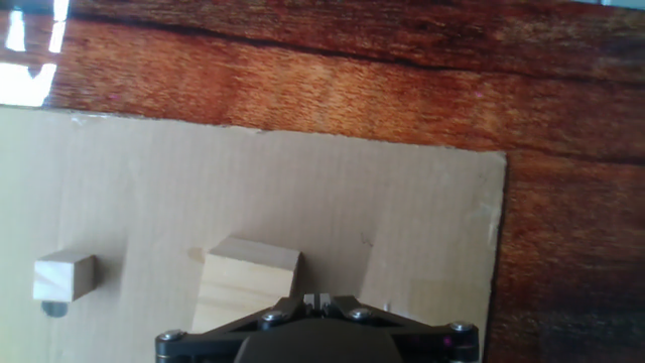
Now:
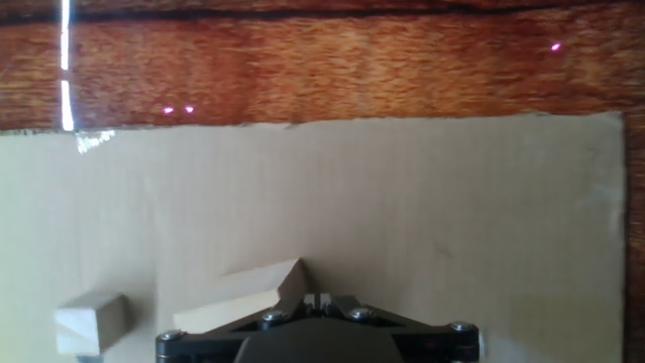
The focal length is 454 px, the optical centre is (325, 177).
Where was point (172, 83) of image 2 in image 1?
[165, 83]
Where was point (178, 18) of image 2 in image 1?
[178, 32]
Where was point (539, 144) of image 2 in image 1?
[447, 170]
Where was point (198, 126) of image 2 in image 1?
[183, 122]
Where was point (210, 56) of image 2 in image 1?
[201, 67]
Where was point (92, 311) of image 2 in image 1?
[70, 264]
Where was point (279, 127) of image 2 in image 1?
[252, 131]
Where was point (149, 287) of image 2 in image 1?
[119, 251]
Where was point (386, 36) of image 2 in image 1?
[345, 73]
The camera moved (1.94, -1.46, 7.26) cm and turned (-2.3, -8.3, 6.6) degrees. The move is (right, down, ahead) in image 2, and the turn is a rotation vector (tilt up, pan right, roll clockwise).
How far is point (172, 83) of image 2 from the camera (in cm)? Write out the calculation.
Same point in image 1: (165, 83)
Lens distortion: small
With the camera's turn undone = (165, 83) rotated by (2.3, 8.3, -6.6) degrees = (224, 83)
Disparity in x = 224 - 172 = 52 px
Pixels from centre = 224 - 325 = -101 px
Depth = (focal length * move right - pixels from centre * move ahead) / disparity = (454 * 1.94 - (-101) * 7.26) / 52 = (880.76 - (-733.26)) / 52 = 1614.02 / 52 = 31.0 cm
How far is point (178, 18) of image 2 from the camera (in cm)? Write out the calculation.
Same point in image 1: (178, 32)
Lens distortion: small
With the camera's turn undone = (178, 32) rotated by (2.3, 8.3, -6.6) degrees = (230, 31)
Disparity in x = 230 - 178 = 52 px
Pixels from centre = 230 - 325 = -95 px
Depth = (focal length * move right - pixels from centre * move ahead) / disparity = (454 * 1.94 - (-95) * 7.26) / 52 = (880.76 - (-689.7)) / 52 = 1570.46 / 52 = 30.2 cm
